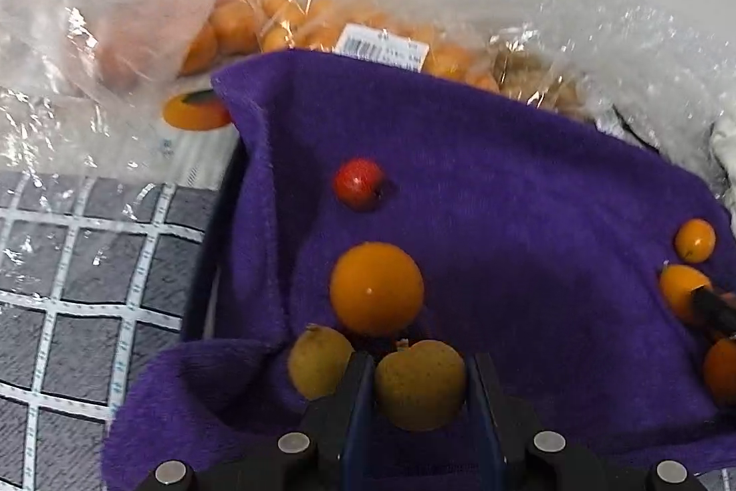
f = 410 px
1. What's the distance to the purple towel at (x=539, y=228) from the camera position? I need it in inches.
I'd say 8.6 inches.
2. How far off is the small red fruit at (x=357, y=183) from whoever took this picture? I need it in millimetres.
Depth: 172 millimetres.
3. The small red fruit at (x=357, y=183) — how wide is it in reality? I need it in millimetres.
Close to 21 millimetres.
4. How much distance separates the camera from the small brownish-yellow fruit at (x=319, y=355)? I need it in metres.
Roughly 0.125 metres from the viewpoint.
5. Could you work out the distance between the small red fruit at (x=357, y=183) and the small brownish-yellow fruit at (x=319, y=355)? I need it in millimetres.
About 79 millimetres, straight-line.
